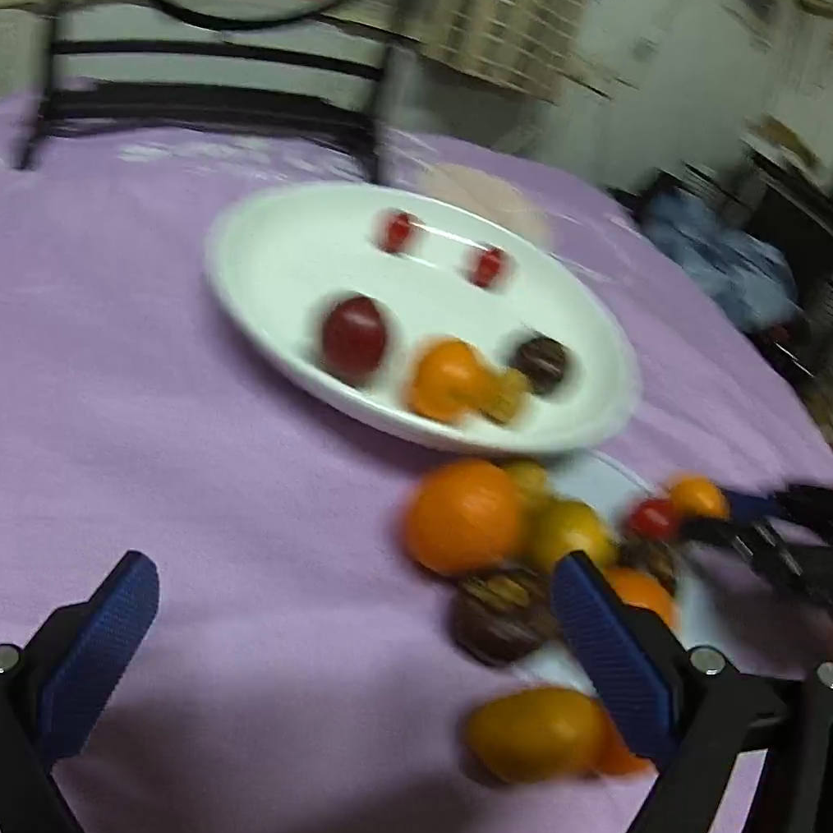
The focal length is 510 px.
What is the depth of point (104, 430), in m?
0.187
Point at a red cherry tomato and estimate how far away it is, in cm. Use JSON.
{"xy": [651, 519], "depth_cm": 21.1}
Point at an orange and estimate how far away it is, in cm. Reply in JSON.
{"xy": [465, 512], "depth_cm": 16.5}
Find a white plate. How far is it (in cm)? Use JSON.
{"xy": [287, 252], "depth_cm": 30.2}
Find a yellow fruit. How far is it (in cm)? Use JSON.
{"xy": [538, 734], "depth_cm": 11.9}
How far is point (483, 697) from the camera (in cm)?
15.4
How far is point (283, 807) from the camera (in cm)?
11.3
